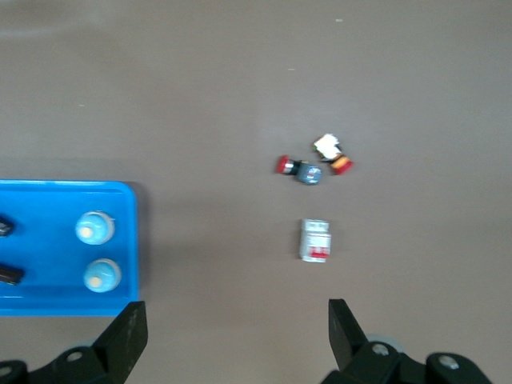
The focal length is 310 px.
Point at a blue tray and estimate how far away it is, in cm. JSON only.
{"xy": [43, 247], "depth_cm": 61.0}
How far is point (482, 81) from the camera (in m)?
0.598
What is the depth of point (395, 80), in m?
0.594
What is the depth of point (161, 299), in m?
0.631
